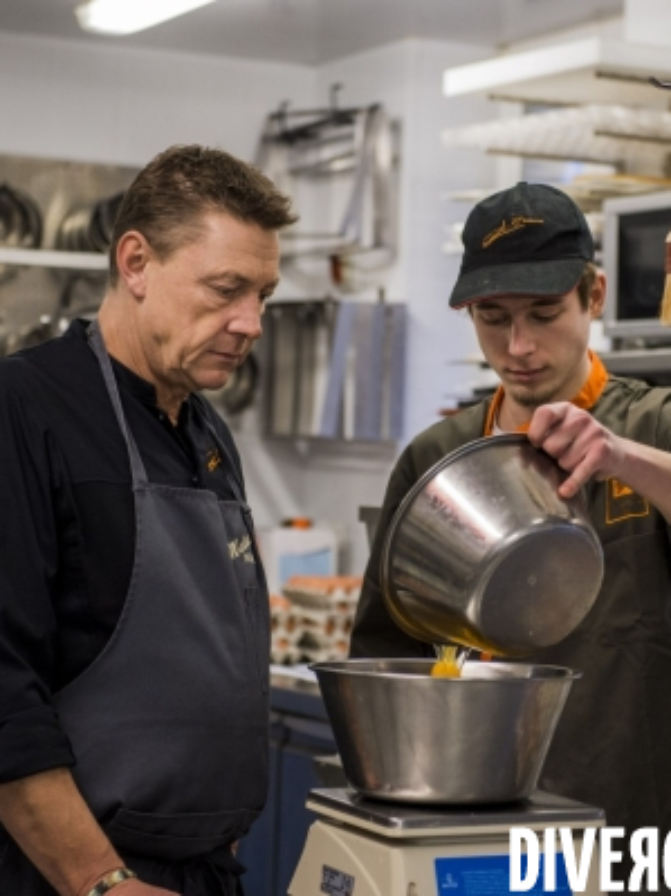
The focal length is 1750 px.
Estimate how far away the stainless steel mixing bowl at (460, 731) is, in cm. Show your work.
Edges: (311, 669), (576, 677)
Actual size ≈ 28.5 cm
Size in the image = √((576 − 311)² + (677 − 669)²) = 265 px
Distance from the camera = focal length × actual size / size in the image = 1750 × 28.5 / 265 = 188.2 cm
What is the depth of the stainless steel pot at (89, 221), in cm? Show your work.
Edges: (54, 246), (123, 193)
Actual size ≈ 32.5 cm
Size in the image = √((123 − 54)² + (246 − 193)²) = 87 px
Distance from the camera = focal length × actual size / size in the image = 1750 × 32.5 / 87 = 653.7 cm
